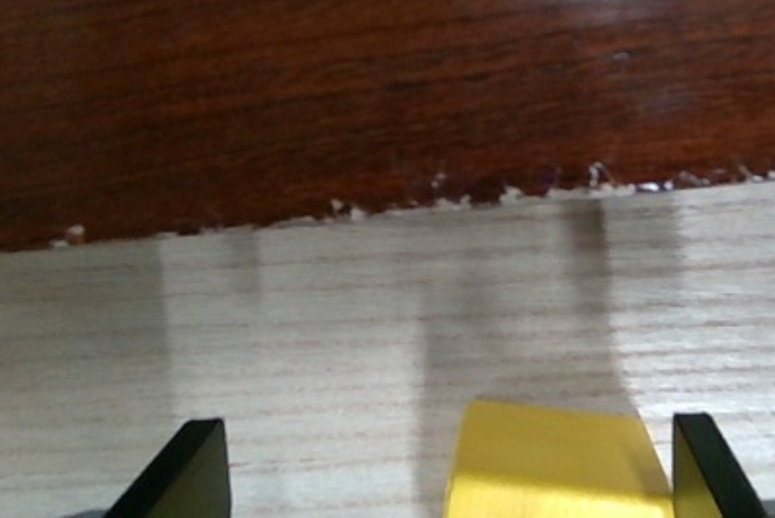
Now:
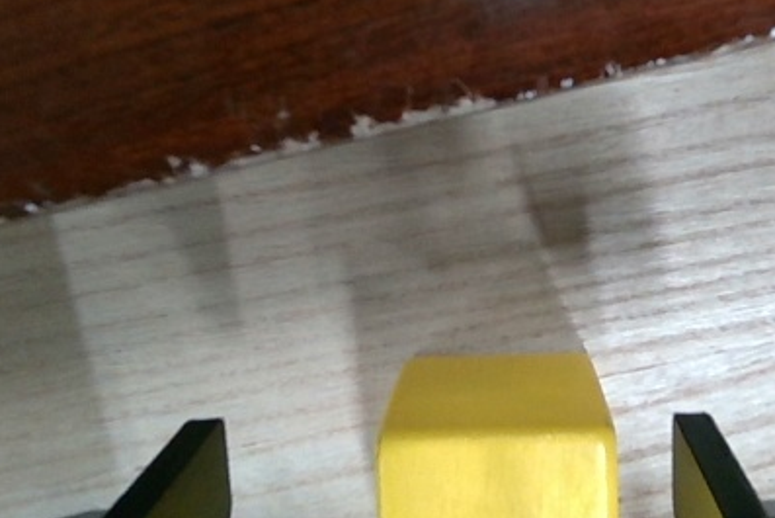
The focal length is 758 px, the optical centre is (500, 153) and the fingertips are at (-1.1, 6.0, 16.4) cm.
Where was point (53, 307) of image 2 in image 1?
[144, 303]
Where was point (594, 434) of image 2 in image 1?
[654, 503]
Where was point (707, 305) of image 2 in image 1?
[762, 389]
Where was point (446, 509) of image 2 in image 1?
out of view
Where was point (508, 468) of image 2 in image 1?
out of view
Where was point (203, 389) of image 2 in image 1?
[272, 401]
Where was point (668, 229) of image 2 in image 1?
[734, 311]
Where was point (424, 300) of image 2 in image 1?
[493, 345]
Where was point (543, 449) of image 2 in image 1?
[606, 509]
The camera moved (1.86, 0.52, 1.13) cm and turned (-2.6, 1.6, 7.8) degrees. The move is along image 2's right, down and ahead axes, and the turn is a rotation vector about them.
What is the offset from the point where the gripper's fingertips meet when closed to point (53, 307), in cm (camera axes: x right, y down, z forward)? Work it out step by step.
Same point in image 1: (144, 303)
Lens distortion: small
Without the rotation = (144, 303) rotated by (2.6, -1.6, -7.8) degrees = (143, 318)
Parallax in x = 143 - 53 = 90 px
Pixels from centre = 143 - 500 = -357 px
Depth = (focal length * move right - pixels from centre * move ahead) / parallax = (758 * 1.86 - (-357) * 1.13) / 90 = (1409.88 - (-403.41)) / 90 = 1813.29 / 90 = 20.1 cm
Right of the camera = (x - centre x) * depth / focal length = (53 - 500) * 20.1 / 758 = -11.9 cm
Down from the camera = (y - centre y) * depth / focal length = (307 - 153) * 20.1 / 758 = 4.1 cm
From the fingertips = (right, down, depth) - fingertips = (-11.9, 4.1, 20.1) - (-1.1, 6.0, 16.4) = (-10.8, -1.9, 3.7) cm
If I closed now, would that point be between the fingertips? no
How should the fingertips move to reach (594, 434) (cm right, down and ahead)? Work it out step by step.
Same point in image 1: (654, 503)
Lens distortion: small
Without the rotation = (654, 503) rotated by (2.6, -1.6, -7.8) degrees = (672, 438)
Parallax in x = 672 - 594 = 78 px
Pixels from centre = 672 - 500 = 172 px
Depth = (focal length * move right - pixels from centre * move ahead) / parallax = (758 * 1.86 - 172 * 1.13) / 78 = (1409.88 - 194.36) / 78 = 1215.52 / 78 = 15.6 cm
Right of the camera = (x - centre x) * depth / focal length = (594 - 500) * 15.6 / 758 = 1.9 cm
Down from the camera = (y - centre y) * depth / focal length = (434 - 153) * 15.6 / 758 = 5.8 cm
From the fingertips = (right, down, depth) - fingertips = (1.9, 5.8, 15.6) - (-1.1, 6.0, 16.4) = (3.0, -0.2, -0.8) cm
If I closed now, would that point be between the fingertips? maybe
